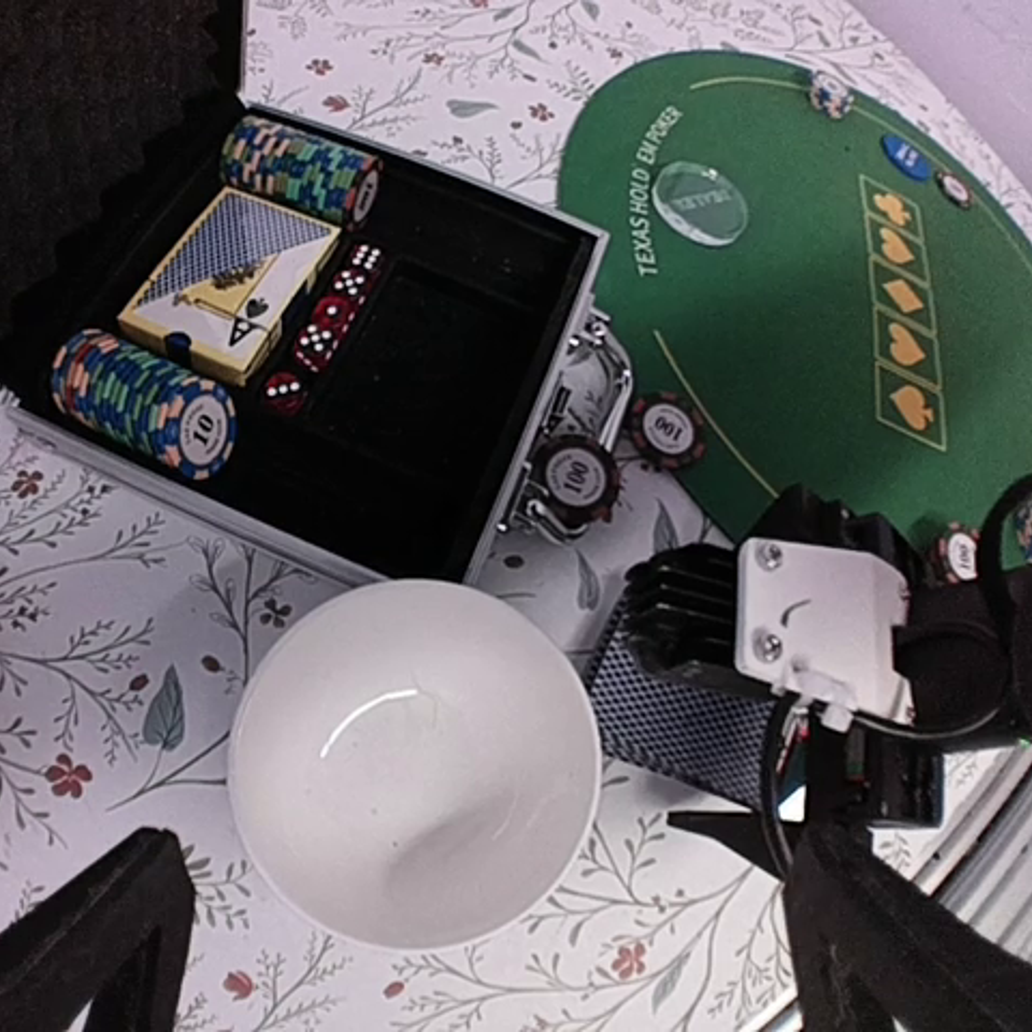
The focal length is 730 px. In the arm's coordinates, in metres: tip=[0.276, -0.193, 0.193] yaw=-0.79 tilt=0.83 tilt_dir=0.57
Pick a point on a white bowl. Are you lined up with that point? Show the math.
White bowl: pixel (418, 757)
Where the gripper would land if it went straight down: (387, 811)
Offset right in the picture ≈ 0.011 m
Offset up in the picture ≈ 0.021 m
Picture right, in the arm's axes = (cos(yaw), sin(yaw)) = (cos(-0.79), sin(-0.79)) = (0.704, -0.710)
Picture up, in the arm's axes = (-sin(yaw), cos(yaw)) = (0.710, 0.704)
Move = offset right × picture right + offset up × picture up = 0.011 × (0.704, -0.710) + 0.021 × (0.710, 0.704) = (0.023, 0.007) m
Goal = tip + move = (0.276, -0.193) + (0.023, 0.007) = (0.299, -0.186) m
Distance to move = √(0.023² + 0.007²) = 0.024 m
Lined up (within 0.02 m)? 0.024 ≥ 0.02, so no
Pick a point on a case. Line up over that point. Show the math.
Case: pixel (16, 151)
Where the gripper would land if it went straight down: (387, 811)
Offset right in the picture ≈ -0.154 m
Offset up in the picture ≈ 0.204 m
Picture right, in the arm's axes = (cos(yaw), sin(yaw)) = (cos(-0.79), sin(-0.79)) = (0.704, -0.710)
Picture up, in the arm's axes = (-sin(yaw), cos(yaw)) = (0.710, 0.704)
Move = offset right × picture right + offset up × picture up = -0.154 × (0.704, -0.710) + 0.204 × (0.710, 0.704) = (0.036, 0.253) m
Goal = tip + move = (0.276, -0.193) + (0.036, 0.253) = (0.312, 0.060) m
Distance to move = √(0.036² + 0.253²) = 0.256 m
Lined up before moving (within 0.02 m)? 0.256 ≥ 0.02, so no
